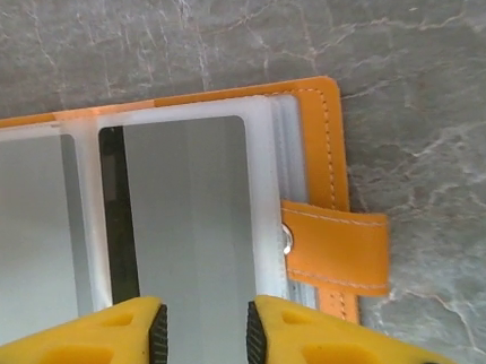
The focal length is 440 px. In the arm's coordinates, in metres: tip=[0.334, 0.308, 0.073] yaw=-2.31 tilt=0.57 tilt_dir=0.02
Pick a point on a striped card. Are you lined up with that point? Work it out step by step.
Striped card: pixel (184, 221)
Where the gripper would land: (258, 265)
Gap right in the image ≈ -0.024 m
Gap up in the image ≈ 0.011 m
Image right, in the arm's axes = (cos(yaw), sin(yaw)) = (cos(-2.31), sin(-2.31)) = (-0.674, -0.739)
Image up, in the arm's axes = (-sin(yaw), cos(yaw)) = (0.739, -0.674)
Move = gap right × image right + gap up × image up = -0.024 × (-0.674, -0.739) + 0.011 × (0.739, -0.674) = (0.024, 0.010) m
Goal = tip + move = (0.334, 0.308) + (0.024, 0.010) = (0.358, 0.318) m
Distance to move = √(0.024² + 0.010²) = 0.026 m
Lined up (within 0.02 m)? 0.026 ≥ 0.02, so no
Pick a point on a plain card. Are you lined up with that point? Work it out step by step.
Plain card: pixel (20, 232)
Where the gripper would land: (258, 265)
Gap right in the image ≈ -0.093 m
Gap up in the image ≈ 0.000 m
Image right, in the arm's axes = (cos(yaw), sin(yaw)) = (cos(-2.31), sin(-2.31)) = (-0.674, -0.739)
Image up, in the arm's axes = (-sin(yaw), cos(yaw)) = (0.739, -0.674)
Move = gap right × image right + gap up × image up = -0.093 × (-0.674, -0.739) + 0.000 × (0.739, -0.674) = (0.063, 0.069) m
Goal = tip + move = (0.334, 0.308) + (0.063, 0.069) = (0.397, 0.377) m
Distance to move = √(0.063² + 0.069²) = 0.093 m
Lined up (within 0.02 m)? 0.093 ≥ 0.02, so no
